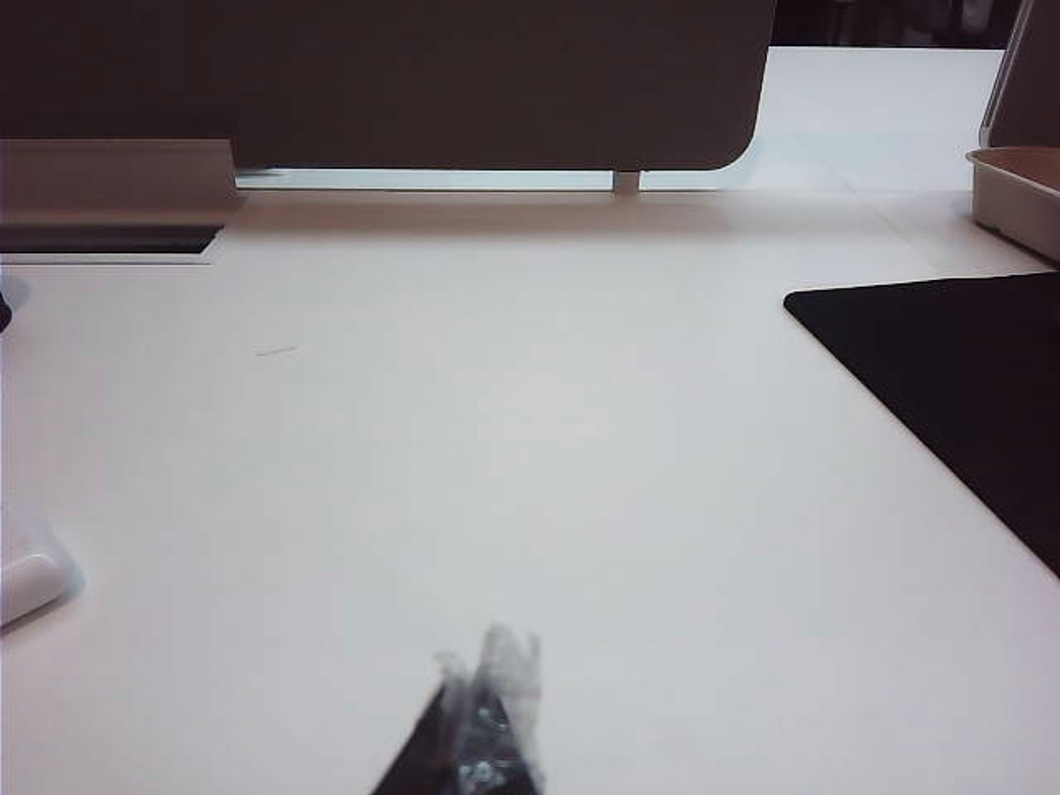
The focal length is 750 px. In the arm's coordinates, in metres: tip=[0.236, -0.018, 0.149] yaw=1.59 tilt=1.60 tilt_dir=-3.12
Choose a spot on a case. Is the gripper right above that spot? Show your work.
Case: at (32, 582)
Spot straight below the gripper: below the image
Offset right in the image ≈ -0.171 m
Offset up in the image ≈ 0.127 m
Image right, in the arm's axes = (cos(yaw), sin(yaw)) = (cos(1.59), sin(1.59)) = (-0.019, 1.000)
Image up, in the arm's axes = (-sin(yaw), cos(yaw)) = (-1.000, -0.019)
Move = offset right · image right + offset up · image up = -0.171 · (-0.019, 1.000) + 0.127 · (-1.000, -0.019) = (-0.124, -0.173) m
New position = tip + move = (0.236, -0.018) + (-0.124, -0.173) = (0.112, -0.191) m
Length of the move = √((-0.124)² + (-0.173)²) = 0.213 m
Lined up (within 0.02 m)? 0.213 ≥ 0.02, so no
